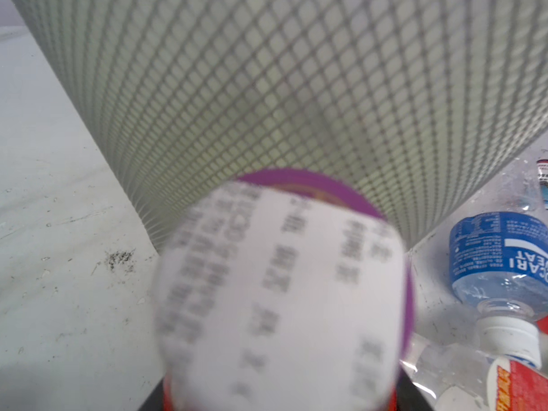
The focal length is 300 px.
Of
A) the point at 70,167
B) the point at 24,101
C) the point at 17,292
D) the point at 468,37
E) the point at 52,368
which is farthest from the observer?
the point at 24,101

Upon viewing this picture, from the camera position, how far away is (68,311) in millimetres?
206

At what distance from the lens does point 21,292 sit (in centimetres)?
21.0

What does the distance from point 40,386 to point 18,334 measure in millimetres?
35

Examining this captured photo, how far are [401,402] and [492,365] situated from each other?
0.394 feet

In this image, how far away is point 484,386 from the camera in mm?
148

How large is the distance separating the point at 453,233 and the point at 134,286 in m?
0.241

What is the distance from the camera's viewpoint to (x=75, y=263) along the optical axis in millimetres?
223

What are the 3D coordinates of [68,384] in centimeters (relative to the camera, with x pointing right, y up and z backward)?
(-11.9, -9.7, -18.6)

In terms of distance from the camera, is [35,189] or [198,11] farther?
[35,189]

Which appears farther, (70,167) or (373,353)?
(70,167)

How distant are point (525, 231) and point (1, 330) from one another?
1.126ft

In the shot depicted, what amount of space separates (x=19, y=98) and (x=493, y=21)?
39.1 cm

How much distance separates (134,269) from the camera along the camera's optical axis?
8.84 inches

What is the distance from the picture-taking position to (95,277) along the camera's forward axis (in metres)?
0.219

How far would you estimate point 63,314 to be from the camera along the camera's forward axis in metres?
0.205

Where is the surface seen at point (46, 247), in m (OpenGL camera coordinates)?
(-0.164, -0.028, -0.228)

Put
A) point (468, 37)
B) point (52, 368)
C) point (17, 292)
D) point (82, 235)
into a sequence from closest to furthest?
point (468, 37)
point (52, 368)
point (17, 292)
point (82, 235)

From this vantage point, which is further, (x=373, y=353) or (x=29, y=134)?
(x=29, y=134)

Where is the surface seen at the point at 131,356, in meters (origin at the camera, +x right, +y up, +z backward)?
(-0.087, -0.088, -0.195)

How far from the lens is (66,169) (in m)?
0.266

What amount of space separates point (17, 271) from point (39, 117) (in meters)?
0.151

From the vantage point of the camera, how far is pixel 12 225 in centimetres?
23.5
